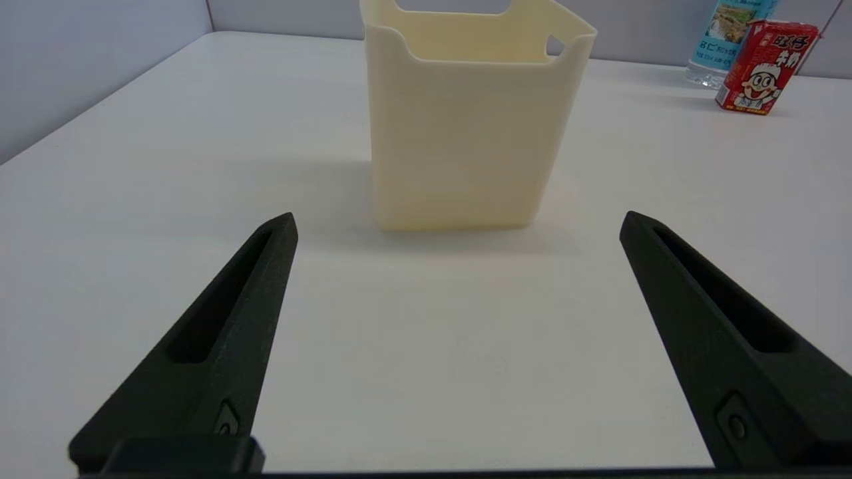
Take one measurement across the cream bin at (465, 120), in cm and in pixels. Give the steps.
True span ≈ 10.7 cm
Edge pixels: (369, 115), (568, 115)
Span in the image = 568 − 369 = 199 px
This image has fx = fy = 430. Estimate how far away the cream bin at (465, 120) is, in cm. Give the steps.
Distance from the camera = focal length × true span ÷ span in the image = 430 × 10.7 ÷ 199 = 23.1 cm
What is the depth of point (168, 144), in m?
0.347
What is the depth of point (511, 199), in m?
0.268
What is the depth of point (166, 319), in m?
0.216
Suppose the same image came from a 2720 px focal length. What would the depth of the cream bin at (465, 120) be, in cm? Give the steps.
Distance from the camera = focal length × true span ÷ span in the image = 2720 × 10.7 ÷ 199 = 146.3 cm
